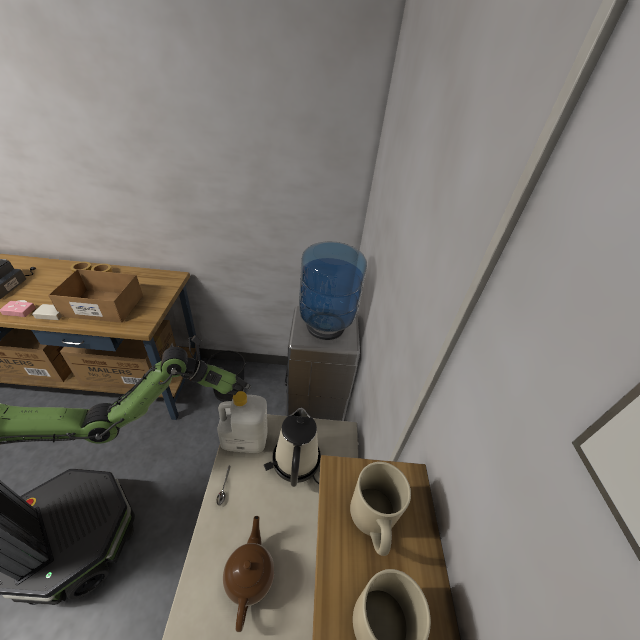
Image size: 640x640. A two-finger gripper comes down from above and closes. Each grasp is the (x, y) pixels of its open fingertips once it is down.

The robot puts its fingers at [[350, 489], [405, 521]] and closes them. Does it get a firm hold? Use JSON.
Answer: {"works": true}

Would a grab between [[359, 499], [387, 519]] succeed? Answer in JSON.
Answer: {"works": false, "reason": "too_narrow"}

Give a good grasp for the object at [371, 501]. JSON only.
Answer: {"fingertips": [[350, 487], [404, 521]]}

